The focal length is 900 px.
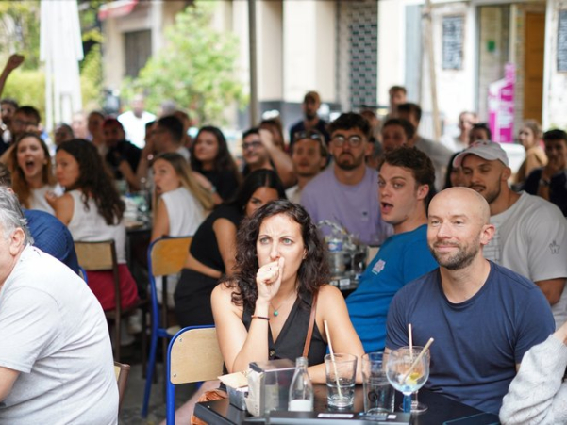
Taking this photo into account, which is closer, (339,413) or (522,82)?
(339,413)

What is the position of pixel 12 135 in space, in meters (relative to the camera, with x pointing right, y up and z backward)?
(-2.99, 0.85, -9.87)

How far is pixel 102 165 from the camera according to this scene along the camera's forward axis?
20.1 feet

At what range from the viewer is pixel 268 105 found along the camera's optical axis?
19955 millimetres

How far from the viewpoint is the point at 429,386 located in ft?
10.7

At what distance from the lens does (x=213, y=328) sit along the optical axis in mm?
3580

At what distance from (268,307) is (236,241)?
1.56 ft

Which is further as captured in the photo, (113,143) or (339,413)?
(113,143)

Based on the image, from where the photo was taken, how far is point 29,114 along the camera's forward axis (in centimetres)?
960

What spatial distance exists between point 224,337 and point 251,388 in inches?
26.3

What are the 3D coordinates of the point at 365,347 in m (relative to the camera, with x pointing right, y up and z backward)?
(0.37, -0.61, -4.12)

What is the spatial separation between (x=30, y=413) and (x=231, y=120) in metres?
18.5

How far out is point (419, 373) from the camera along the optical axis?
2.71 metres

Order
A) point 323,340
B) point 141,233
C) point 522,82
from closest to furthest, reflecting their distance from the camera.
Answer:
point 323,340, point 141,233, point 522,82

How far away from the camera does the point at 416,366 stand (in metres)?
2.71

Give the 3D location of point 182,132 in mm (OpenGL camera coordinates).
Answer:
(-996, 792, -8882)

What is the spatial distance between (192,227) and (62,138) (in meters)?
4.29

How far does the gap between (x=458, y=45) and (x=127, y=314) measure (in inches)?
436

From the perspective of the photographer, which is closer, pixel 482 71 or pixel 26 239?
pixel 26 239

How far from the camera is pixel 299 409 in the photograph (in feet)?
8.77

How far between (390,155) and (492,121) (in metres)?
11.2

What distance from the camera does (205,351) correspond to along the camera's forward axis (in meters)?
3.58

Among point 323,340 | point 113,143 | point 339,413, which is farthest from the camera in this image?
point 113,143
